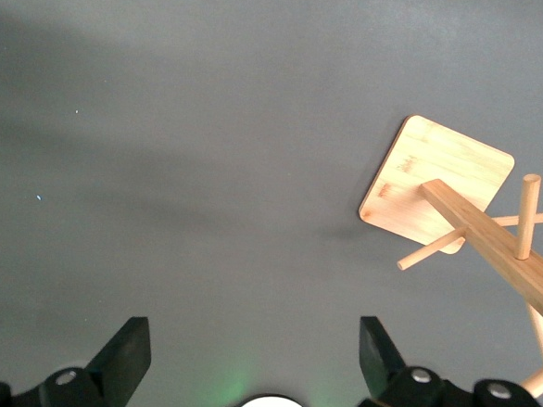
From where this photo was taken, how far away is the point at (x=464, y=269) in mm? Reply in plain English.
546 mm.
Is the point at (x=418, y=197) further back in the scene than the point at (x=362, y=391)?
No.
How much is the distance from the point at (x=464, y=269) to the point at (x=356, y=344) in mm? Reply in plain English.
Somewhere around 213 mm.
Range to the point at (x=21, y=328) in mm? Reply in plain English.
621 mm, roughly.
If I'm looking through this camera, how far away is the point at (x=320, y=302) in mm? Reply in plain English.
About 577 mm from the camera.
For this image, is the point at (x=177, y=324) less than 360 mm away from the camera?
No.
